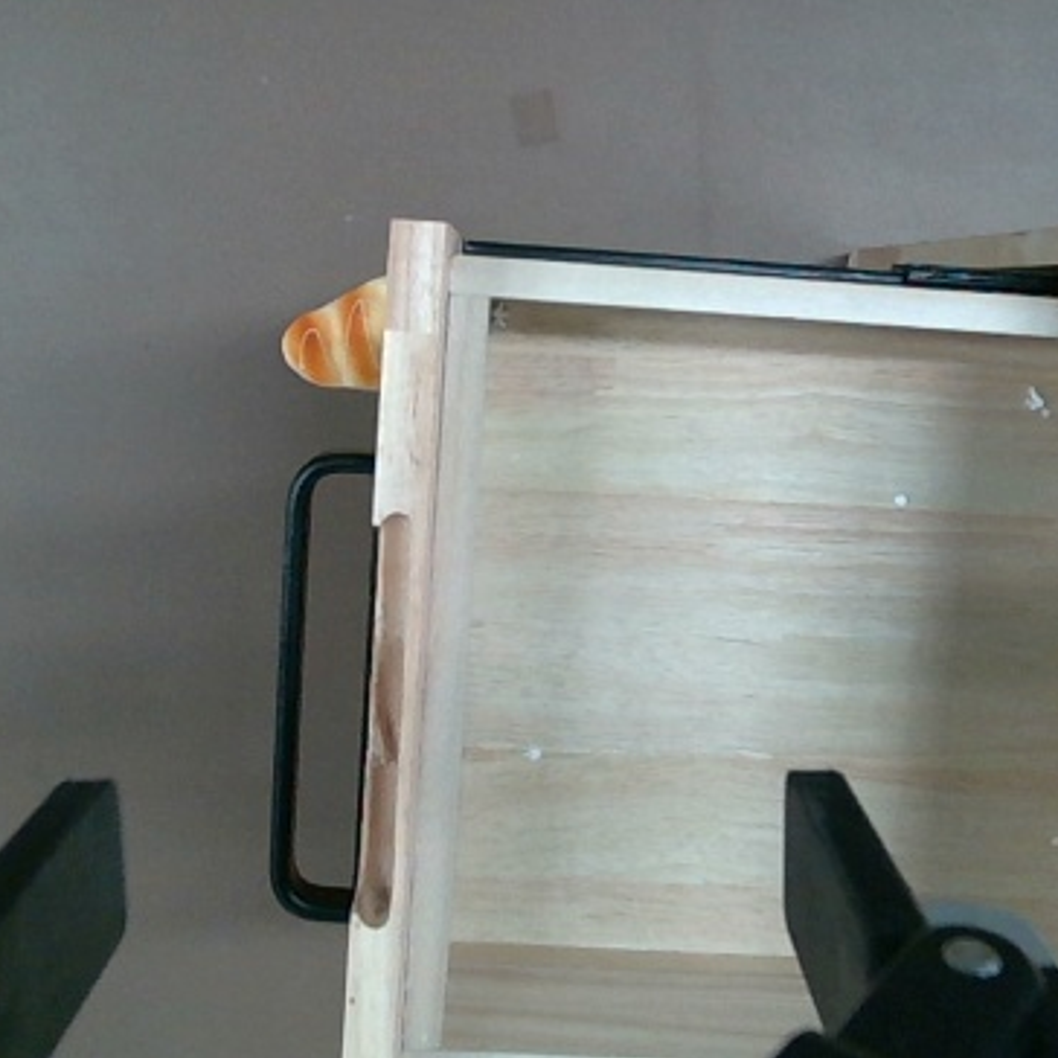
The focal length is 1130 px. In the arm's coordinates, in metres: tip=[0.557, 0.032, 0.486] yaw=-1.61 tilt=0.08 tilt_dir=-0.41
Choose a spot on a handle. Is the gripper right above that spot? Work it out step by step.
Handle: pixel (303, 899)
Going straight down, the gripper lands at: (470, 481)
Offset right in the image ~ -0.064 m
Offset up in the image ~ -0.156 m
Image right, in the arm's axes = (cos(yaw), sin(yaw)) = (cos(-1.61), sin(-1.61)) = (-0.039, -0.999)
Image up, in the arm's axes = (-sin(yaw), cos(yaw)) = (0.999, -0.039)
Move = offset right * image right + offset up * image up = -0.064 * (-0.039, -0.999) + (-0.156) * (0.999, -0.039) = (-0.153, 0.070) m
New position = tip + move = (0.557, 0.032) + (-0.153, 0.070) = (0.404, 0.102) m
Distance to move = sqrt((-0.153)**2 + 0.070**2) = 0.168 m
Lined up (within 0.02 m)? 0.168 >= 0.02, so no
